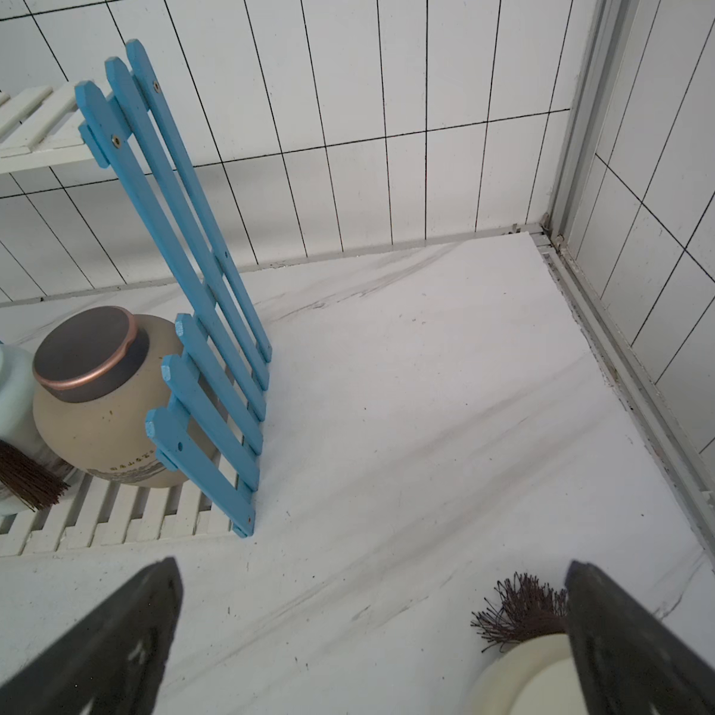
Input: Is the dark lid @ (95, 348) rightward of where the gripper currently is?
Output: No.
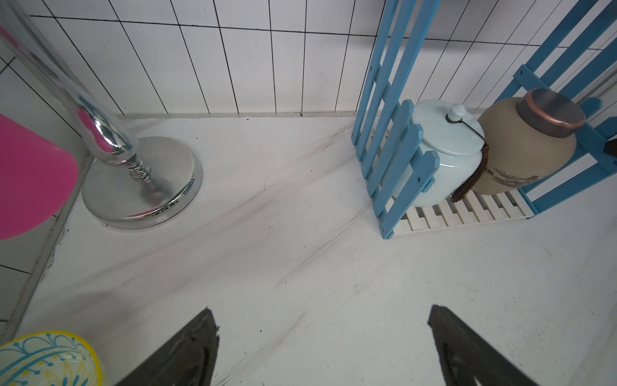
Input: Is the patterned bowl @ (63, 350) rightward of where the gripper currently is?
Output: No.
